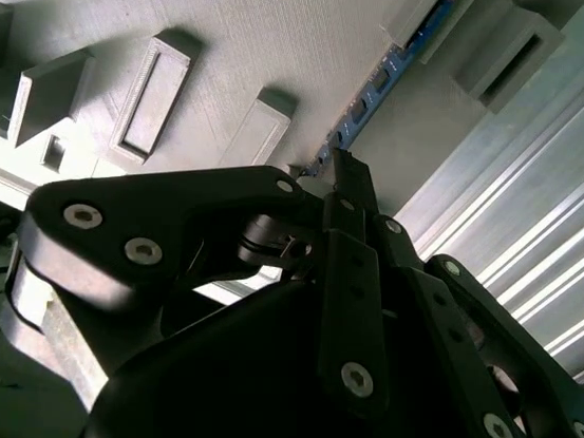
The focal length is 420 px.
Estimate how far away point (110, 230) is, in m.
0.075
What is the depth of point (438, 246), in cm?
23.4
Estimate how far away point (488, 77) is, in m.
0.155
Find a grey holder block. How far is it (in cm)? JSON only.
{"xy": [171, 55], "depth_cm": 16.7}
